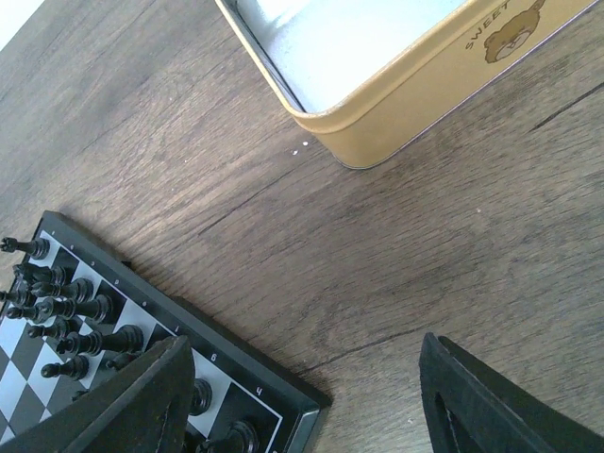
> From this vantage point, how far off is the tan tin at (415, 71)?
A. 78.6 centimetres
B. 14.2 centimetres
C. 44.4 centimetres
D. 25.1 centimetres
B.
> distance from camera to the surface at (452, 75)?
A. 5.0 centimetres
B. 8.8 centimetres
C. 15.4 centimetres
C.
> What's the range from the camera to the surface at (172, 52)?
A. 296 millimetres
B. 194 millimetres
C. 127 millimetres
A.
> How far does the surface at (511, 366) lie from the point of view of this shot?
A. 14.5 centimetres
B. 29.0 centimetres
A.
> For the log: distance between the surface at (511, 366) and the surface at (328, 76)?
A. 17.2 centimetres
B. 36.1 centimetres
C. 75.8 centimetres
A.
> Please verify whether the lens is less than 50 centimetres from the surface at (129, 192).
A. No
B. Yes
B.
